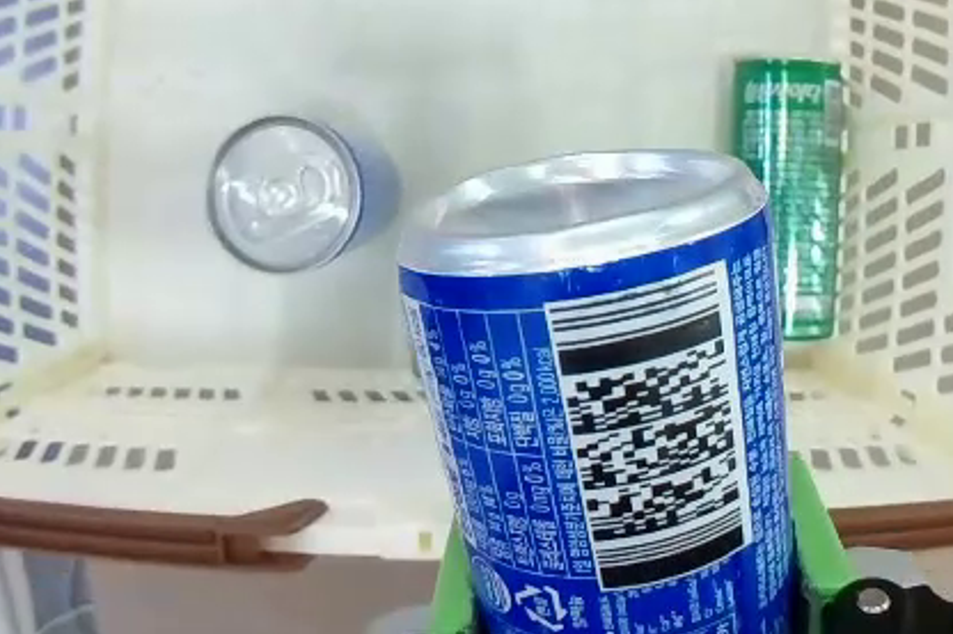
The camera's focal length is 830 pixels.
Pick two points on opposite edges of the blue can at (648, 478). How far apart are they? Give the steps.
Actual span ≈ 4.6 cm
Endpoints: (454, 505), (790, 459)
Span in the image = sqrt((790 - 454)^2 + (505 - 459)^2) = 339 px
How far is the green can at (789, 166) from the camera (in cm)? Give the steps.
Actual span ≈ 12.5 cm
Endpoints: (789, 60), (789, 339)
Span in the image = 339 - 60 = 279 px
Depth = focal length * actual span / span in the image = 830 * 12.5 / 279 = 37.2 cm
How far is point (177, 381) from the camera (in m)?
0.350
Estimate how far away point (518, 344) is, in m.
0.094
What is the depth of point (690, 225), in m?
0.094
